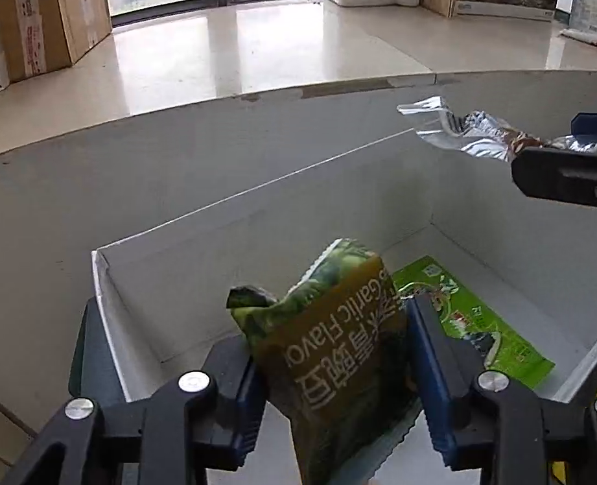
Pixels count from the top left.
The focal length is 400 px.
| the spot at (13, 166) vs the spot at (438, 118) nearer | The spot at (438, 118) |
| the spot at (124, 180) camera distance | 35.0 cm |
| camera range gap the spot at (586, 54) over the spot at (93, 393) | 19.4 cm |
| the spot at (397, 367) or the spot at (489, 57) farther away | The spot at (489, 57) |
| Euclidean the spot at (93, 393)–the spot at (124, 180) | 19.4 cm |
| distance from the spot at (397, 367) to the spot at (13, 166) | 37.9 cm |
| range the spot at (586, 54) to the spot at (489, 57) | 24.9 cm |
